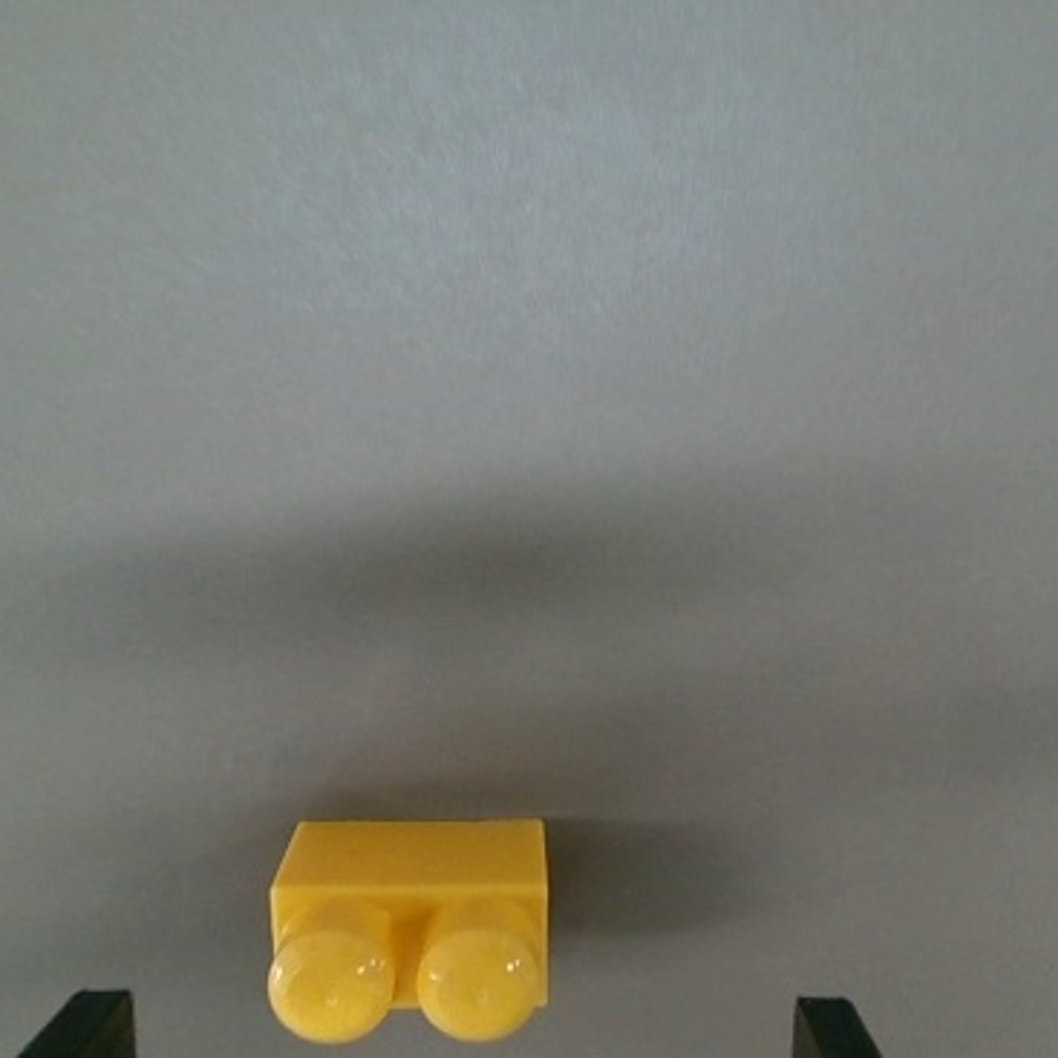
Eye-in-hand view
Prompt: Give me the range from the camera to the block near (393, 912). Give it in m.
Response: About 0.257 m from the camera.

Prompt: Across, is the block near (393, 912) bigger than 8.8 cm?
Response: no

